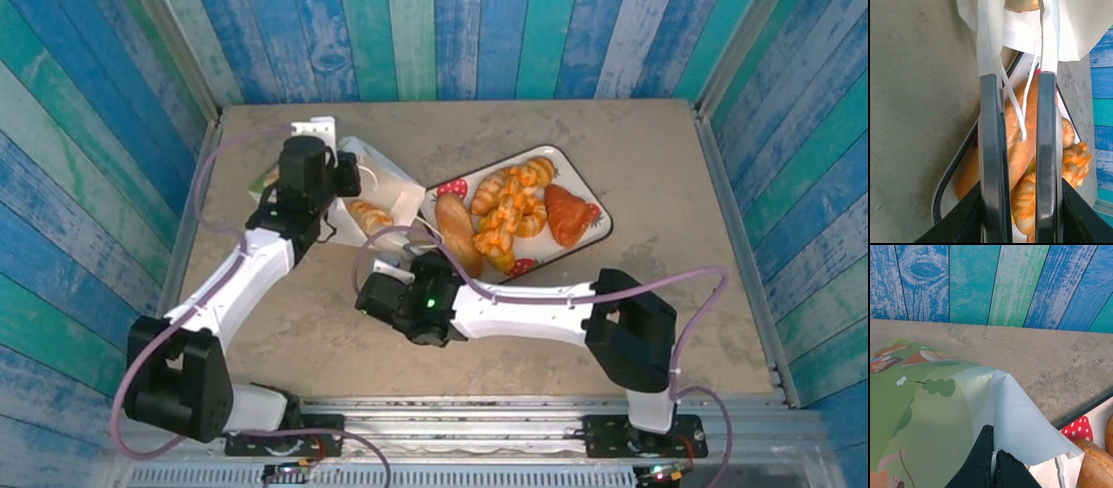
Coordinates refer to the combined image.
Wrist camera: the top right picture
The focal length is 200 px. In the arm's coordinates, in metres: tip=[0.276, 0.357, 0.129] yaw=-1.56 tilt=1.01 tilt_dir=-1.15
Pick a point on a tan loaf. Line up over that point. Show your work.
Tan loaf: at (1020, 152)
Going straight down, the gripper lands at: (904, 150)
Error right in the image ~ 0.090 m
Error up in the image ~ -0.016 m
Image right, in the arm's axes = (cos(yaw), sin(yaw)) = (cos(-1.56), sin(-1.56)) = (0.011, -1.000)
Image up, in the arm's axes = (-sin(yaw), cos(yaw)) = (1.000, 0.011)
Move = error right * image right + error up * image up = 0.090 * (0.011, -1.000) + (-0.016) * (1.000, 0.011) = (-0.015, -0.090) m
New position = tip + move = (0.276, 0.357) + (-0.015, -0.090) = (0.261, 0.267) m
Length of the move = sqrt((-0.015)**2 + (-0.090)**2) = 0.091 m
Lined up to begin with (within 0.02 m)? 0.091 >= 0.02, so no
